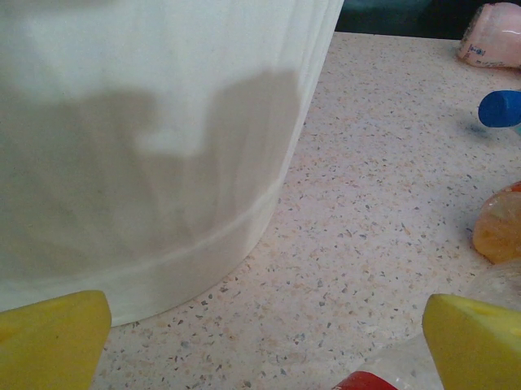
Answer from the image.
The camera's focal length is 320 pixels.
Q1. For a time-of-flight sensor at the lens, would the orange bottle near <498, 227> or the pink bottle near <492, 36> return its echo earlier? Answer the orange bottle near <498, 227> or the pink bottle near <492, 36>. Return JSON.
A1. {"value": "the orange bottle"}

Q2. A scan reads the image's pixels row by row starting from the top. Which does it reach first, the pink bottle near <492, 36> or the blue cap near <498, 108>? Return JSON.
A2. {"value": "the pink bottle"}

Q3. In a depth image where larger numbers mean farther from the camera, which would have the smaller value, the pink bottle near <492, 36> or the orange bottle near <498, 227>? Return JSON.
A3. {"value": "the orange bottle"}

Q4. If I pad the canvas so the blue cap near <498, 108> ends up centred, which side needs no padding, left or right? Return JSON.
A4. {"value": "left"}

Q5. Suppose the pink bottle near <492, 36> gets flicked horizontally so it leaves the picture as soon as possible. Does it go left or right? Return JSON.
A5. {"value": "right"}

